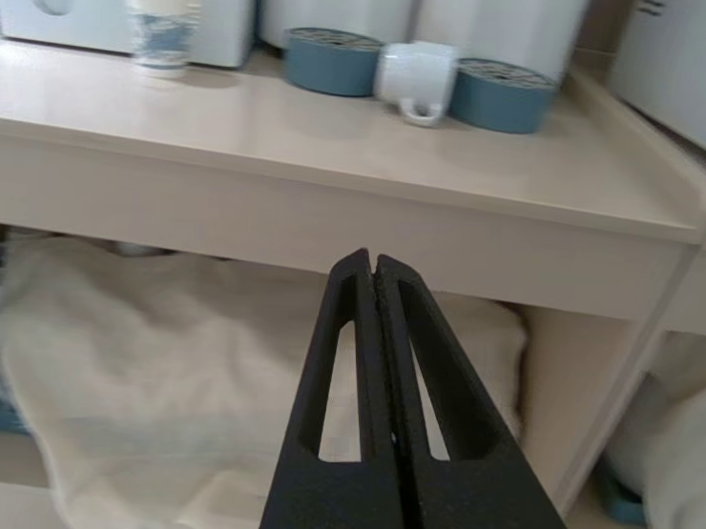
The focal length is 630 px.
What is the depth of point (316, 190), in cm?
53.2
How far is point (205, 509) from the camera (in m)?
0.79
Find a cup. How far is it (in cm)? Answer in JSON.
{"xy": [419, 78], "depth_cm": 64.5}
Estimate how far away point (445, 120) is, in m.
0.69
